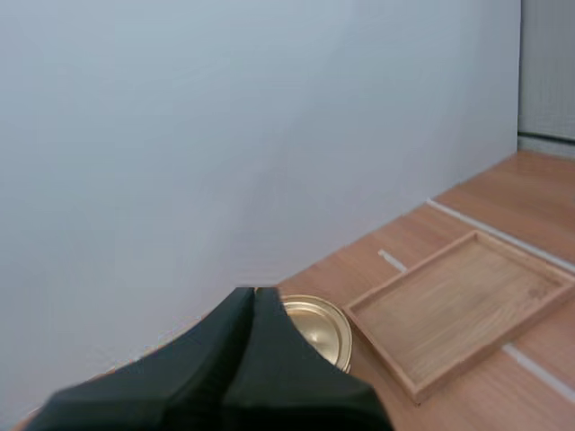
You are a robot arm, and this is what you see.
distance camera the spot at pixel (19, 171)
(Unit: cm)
It's roughly 40.5 cm from the lens.
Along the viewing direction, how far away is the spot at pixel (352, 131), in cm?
I'd say 57.3 cm.
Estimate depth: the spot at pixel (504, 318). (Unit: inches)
Close to 17.2 in.
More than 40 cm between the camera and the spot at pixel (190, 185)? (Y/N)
Y
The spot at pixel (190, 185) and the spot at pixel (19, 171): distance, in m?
roughly 0.199 m
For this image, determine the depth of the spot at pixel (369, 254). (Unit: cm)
Estimated at 62.8 cm.
